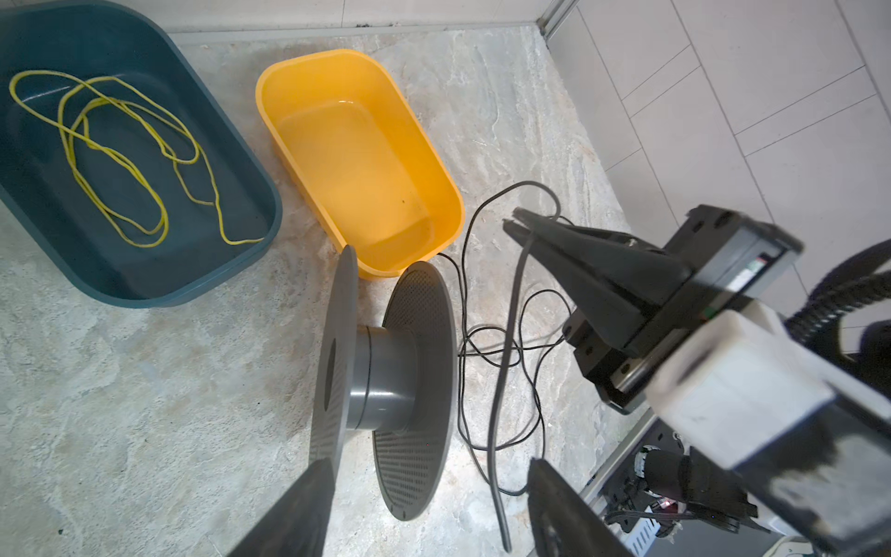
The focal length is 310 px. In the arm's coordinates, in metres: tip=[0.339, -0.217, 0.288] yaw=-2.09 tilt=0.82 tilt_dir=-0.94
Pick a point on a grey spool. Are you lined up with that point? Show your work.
Grey spool: at (385, 376)
Spot straight below the gripper: (322, 414)
Error right in the image ≈ 0.026 m
Error up in the image ≈ 0.032 m
Image right, in the arm's axes = (cos(yaw), sin(yaw)) = (cos(-2.09), sin(-2.09)) = (-0.496, -0.868)
Image up, in the arm's axes = (-sin(yaw), cos(yaw)) = (0.868, -0.496)
Move = error right × image right + error up × image up = 0.026 × (-0.496, -0.868) + 0.032 × (0.868, -0.496) = (0.015, -0.038) m
Target = tip + move = (0.339, -0.217) + (0.015, -0.038) = (0.354, -0.255) m
Distance to move = √(0.015² + (-0.038)²) = 0.041 m
Lined up (within 0.02 m)? 0.041 ≥ 0.02, so no
